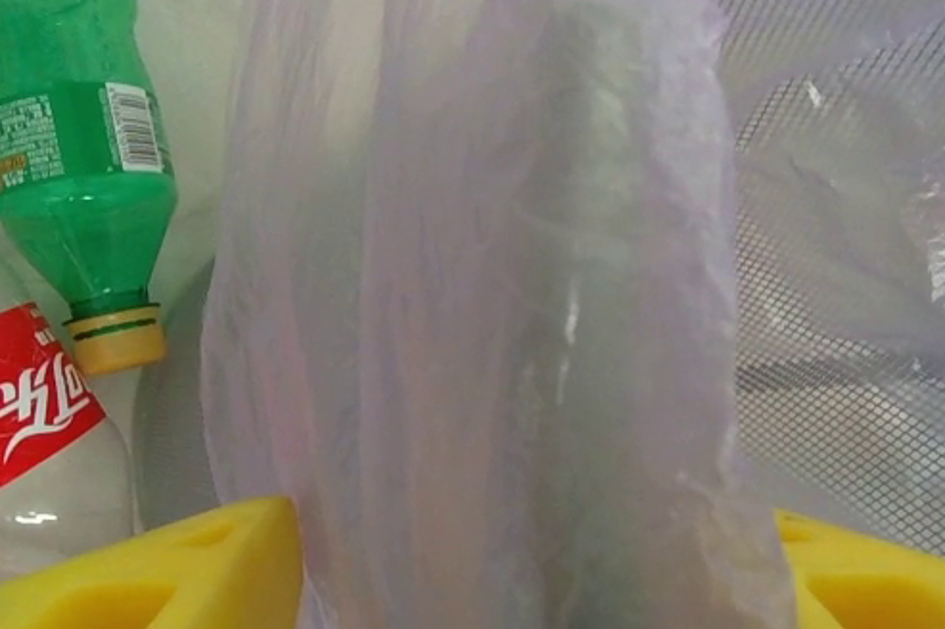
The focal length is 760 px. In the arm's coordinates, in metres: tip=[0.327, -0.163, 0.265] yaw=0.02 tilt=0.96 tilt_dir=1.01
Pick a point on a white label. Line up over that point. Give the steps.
White label: pixel (138, 150)
Going straight down, the gripper lands at: (107, 502)
Offset right in the image ≈ -0.006 m (measured in the arm's xy plane; from this camera angle, the point appears right of the landing spot)
Offset up in the image ≈ 0.118 m
Image right, in the arm's axes = (cos(yaw), sin(yaw)) = (cos(0.02), sin(0.02)) = (1.000, 0.020)
Image up, in the arm's axes = (-sin(yaw), cos(yaw)) = (-0.020, 1.000)
Move = offset right × image right + offset up × image up = -0.006 × (1.000, 0.020) + 0.118 × (-0.020, 1.000) = (-0.008, 0.118) m
Goal = tip + move = (0.327, -0.163) + (-0.008, 0.118) = (0.319, -0.045) m
Length of the move = √((-0.008)² + 0.118²) = 0.118 m
Lined up to begin with (within 0.02 m)? 0.118 ≥ 0.02, so no
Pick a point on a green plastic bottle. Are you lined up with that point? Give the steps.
Green plastic bottle: pixel (41, 2)
Going straight down, the gripper lands at: (107, 502)
Offset right in the image ≈ -0.044 m
Offset up in the image ≈ 0.168 m
Image right, in the arm's axes = (cos(yaw), sin(yaw)) = (cos(0.02), sin(0.02)) = (1.000, 0.020)
Image up, in the arm's axes = (-sin(yaw), cos(yaw)) = (-0.020, 1.000)
Move = offset right × image right + offset up × image up = -0.044 × (1.000, 0.020) + 0.168 × (-0.020, 1.000) = (-0.047, 0.167) m
Goal = tip + move = (0.327, -0.163) + (-0.047, 0.167) = (0.280, 0.004) m
Length of the move = √((-0.047)² + 0.167²) = 0.173 m
Lined up (within 0.02 m)? 0.173 ≥ 0.02, so no
